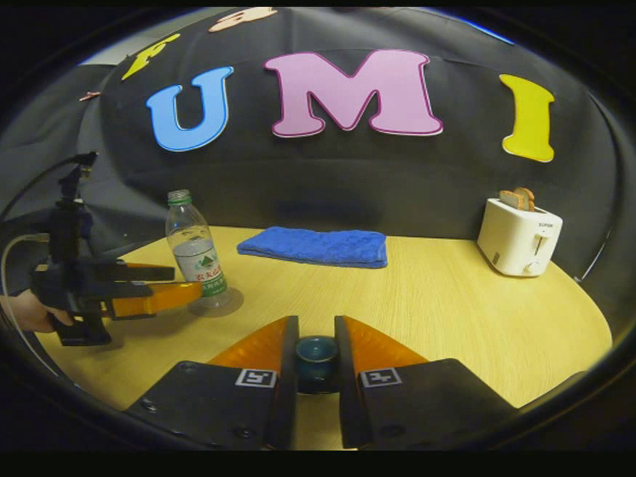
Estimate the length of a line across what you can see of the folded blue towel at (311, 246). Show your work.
Physical size ≈ 32.9 cm
Edges: (241, 243), (386, 250)
Size in pixels = √((386 - 241)² + (250 - 243)²) = 145 px
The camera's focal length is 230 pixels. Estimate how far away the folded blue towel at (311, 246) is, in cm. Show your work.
Depth = focal length × physical size / size in pixels = 230 × 32.9 / 145 = 52.2 cm
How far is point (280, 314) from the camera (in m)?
0.320
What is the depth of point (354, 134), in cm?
46.8
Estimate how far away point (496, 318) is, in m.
0.253
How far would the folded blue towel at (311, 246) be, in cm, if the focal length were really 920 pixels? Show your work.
Depth = focal length × physical size / size in pixels = 920 × 32.9 / 145 = 208.7 cm
